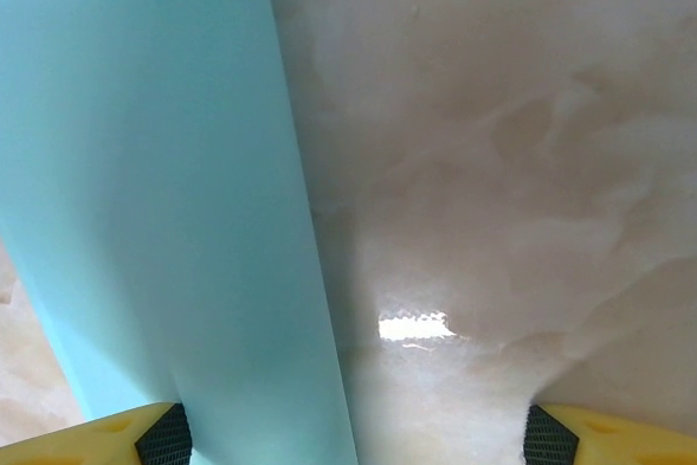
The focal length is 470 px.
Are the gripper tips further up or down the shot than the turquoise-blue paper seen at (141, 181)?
down
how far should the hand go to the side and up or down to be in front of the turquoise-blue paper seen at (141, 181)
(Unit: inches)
1.5 in left, 1.9 in up
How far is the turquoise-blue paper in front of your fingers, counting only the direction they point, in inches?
0.5 in
